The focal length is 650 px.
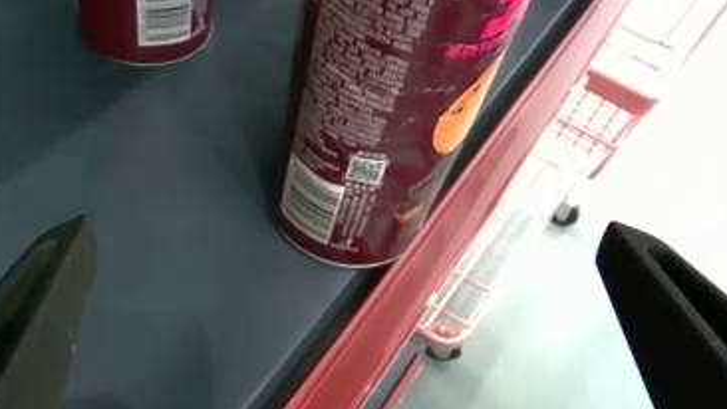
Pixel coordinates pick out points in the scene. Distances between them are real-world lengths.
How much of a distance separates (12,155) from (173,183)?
0.069 meters

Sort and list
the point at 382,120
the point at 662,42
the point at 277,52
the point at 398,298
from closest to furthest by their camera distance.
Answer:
the point at 382,120 < the point at 398,298 < the point at 277,52 < the point at 662,42

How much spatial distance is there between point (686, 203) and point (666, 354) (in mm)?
1735

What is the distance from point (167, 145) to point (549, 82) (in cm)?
21.9

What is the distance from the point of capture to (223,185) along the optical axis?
0.276m

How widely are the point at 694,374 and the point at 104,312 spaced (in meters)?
0.193

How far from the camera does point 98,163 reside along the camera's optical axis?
10.60 inches

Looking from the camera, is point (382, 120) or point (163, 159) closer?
point (382, 120)

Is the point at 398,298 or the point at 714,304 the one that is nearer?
the point at 714,304

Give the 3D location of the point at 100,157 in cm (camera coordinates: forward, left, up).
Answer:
(27.2, 11.3, 2.0)

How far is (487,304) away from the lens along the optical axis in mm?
1405

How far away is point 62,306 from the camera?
0.102 meters

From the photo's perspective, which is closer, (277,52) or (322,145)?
(322,145)

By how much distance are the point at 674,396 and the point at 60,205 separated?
0.228 metres

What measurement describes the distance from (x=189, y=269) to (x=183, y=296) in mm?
13

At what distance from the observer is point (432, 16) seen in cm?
18.4

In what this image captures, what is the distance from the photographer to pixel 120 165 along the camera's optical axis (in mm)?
271

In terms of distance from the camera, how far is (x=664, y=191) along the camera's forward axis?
169.4 centimetres

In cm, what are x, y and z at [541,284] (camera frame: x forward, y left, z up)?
(147.2, -38.6, -18.2)

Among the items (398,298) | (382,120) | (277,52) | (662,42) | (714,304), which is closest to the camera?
(714,304)

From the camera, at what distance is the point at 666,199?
1681 mm

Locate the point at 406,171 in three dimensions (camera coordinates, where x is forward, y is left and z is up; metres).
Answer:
(0.229, -0.014, 0.011)

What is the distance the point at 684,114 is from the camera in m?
1.864
